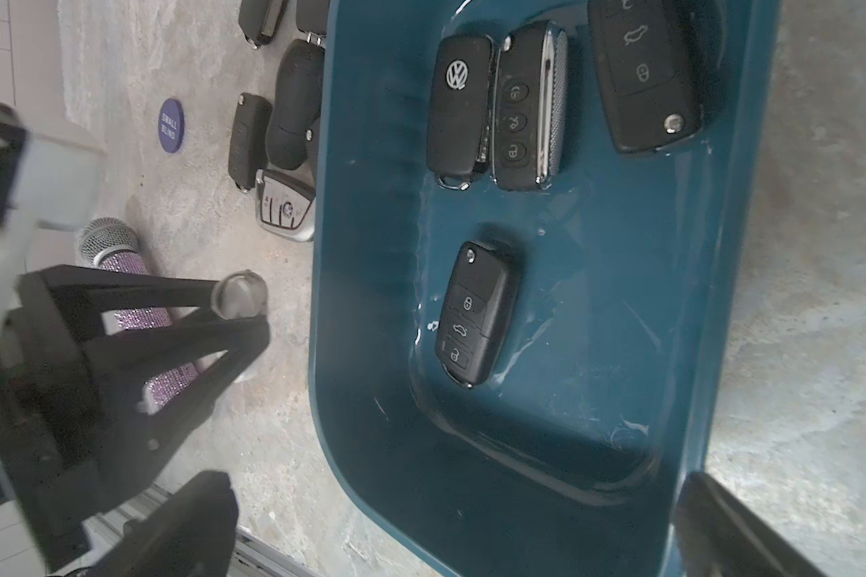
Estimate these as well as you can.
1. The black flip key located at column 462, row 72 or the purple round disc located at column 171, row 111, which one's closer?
black flip key
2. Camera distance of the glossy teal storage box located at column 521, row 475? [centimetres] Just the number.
22.0
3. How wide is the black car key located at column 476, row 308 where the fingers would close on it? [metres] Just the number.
0.034
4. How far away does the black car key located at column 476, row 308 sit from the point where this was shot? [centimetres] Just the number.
22.1
